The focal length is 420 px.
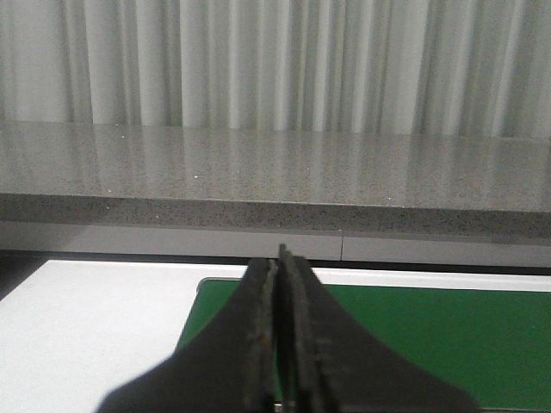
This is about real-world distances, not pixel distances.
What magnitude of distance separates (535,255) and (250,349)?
2.084ft

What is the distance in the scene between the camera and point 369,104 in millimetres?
1113

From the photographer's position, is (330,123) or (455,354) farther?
(330,123)

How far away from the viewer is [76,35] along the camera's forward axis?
3.457 ft

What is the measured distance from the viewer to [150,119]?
1.109 metres

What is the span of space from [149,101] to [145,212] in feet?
1.959

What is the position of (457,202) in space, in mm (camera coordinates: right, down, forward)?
(248, 18, 583)

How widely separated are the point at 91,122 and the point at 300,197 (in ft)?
2.526

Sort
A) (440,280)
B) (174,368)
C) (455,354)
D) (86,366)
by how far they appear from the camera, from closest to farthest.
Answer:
1. (174,368)
2. (455,354)
3. (86,366)
4. (440,280)

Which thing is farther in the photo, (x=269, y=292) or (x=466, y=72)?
(x=466, y=72)

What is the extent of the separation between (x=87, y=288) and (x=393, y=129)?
2.824 feet

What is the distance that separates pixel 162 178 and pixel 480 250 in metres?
0.473

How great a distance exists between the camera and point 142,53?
105.6cm

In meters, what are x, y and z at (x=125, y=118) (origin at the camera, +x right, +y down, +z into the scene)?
(-0.398, -0.187, 1.125)

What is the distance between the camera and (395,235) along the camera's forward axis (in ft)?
1.895

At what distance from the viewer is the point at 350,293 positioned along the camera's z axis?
1.315 feet

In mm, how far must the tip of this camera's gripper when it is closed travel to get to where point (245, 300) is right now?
32

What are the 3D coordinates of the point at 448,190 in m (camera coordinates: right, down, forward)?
(0.255, 0.002, 0.634)

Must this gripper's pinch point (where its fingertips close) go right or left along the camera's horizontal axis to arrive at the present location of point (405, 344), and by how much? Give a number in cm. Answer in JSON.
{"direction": "right", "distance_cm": 10.0}

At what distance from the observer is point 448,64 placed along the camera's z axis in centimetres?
108.6

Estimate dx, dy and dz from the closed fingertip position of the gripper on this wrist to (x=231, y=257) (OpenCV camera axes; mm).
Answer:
(-64, 65, 488)

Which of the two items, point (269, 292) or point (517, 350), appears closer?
point (269, 292)

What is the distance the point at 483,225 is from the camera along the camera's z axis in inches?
22.26

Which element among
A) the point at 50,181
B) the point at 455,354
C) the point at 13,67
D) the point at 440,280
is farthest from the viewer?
the point at 13,67

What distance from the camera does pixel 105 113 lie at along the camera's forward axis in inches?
43.58

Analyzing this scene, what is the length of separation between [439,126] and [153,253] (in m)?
0.854

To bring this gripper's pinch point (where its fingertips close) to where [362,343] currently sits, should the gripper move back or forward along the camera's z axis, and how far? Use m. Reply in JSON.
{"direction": "back", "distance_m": 0.045}
